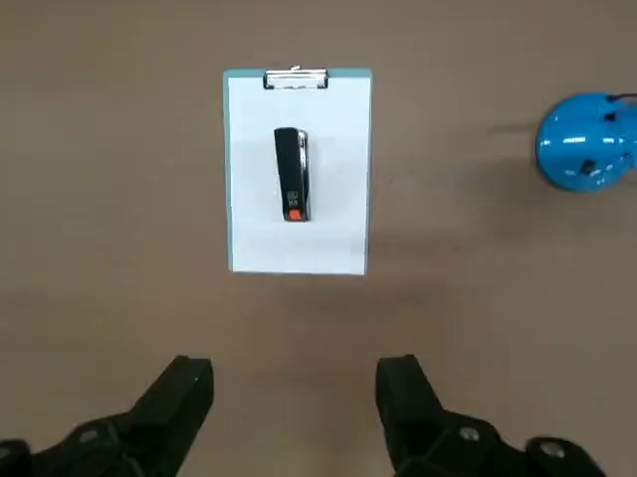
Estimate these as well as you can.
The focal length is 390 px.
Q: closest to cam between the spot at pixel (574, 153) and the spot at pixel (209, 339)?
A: spot at pixel (574, 153)
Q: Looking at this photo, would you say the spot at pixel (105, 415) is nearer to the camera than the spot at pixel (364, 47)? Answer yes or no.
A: No
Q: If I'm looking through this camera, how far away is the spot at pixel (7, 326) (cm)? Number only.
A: 66.6
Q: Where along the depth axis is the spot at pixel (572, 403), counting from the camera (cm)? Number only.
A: 62.6
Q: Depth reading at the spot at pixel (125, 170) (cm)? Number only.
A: 60.7
